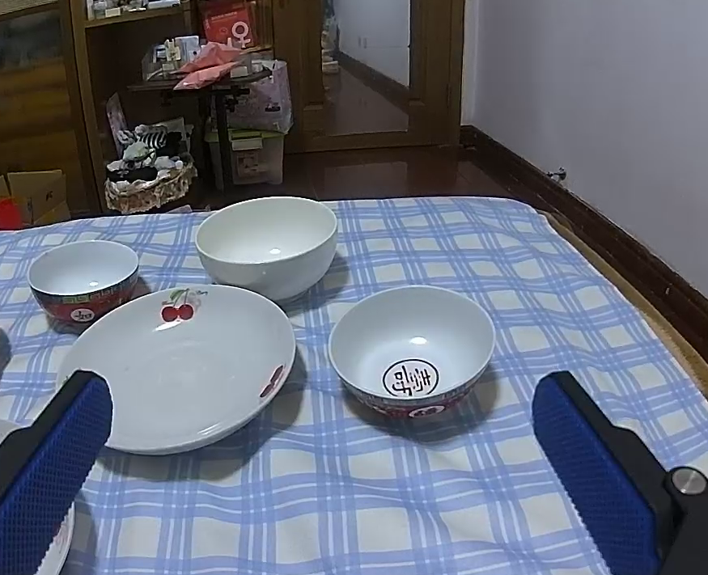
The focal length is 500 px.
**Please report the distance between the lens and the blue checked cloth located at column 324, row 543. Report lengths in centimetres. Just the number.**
25.2

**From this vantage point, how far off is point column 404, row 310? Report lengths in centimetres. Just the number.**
38.5

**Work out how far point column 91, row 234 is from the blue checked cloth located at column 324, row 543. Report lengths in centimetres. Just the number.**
49.0

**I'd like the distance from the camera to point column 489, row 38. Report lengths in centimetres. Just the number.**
191.2

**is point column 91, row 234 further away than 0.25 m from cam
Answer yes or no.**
Yes.

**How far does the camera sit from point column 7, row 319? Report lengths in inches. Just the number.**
16.6

